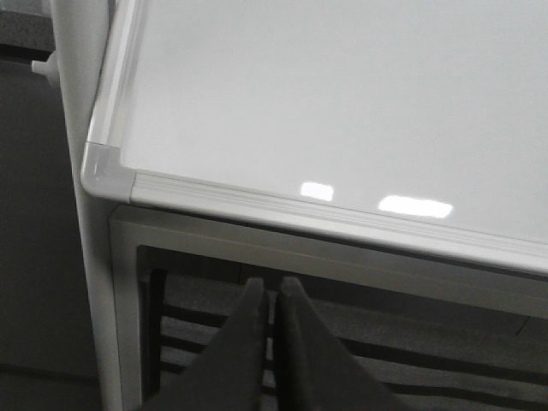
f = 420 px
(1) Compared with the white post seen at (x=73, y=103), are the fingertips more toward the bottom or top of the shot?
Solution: Bottom
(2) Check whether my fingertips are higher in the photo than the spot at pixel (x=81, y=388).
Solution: Yes
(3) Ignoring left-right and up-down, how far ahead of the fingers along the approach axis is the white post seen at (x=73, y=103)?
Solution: About 14.5 centimetres
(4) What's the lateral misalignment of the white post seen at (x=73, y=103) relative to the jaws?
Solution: 11.1 centimetres left
